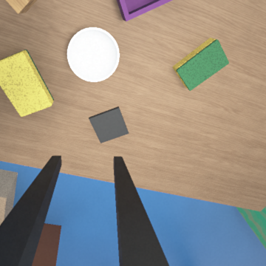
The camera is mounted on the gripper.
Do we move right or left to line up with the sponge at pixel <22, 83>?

left

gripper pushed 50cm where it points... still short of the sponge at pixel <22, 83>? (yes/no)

no

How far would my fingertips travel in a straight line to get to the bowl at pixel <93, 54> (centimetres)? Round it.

32

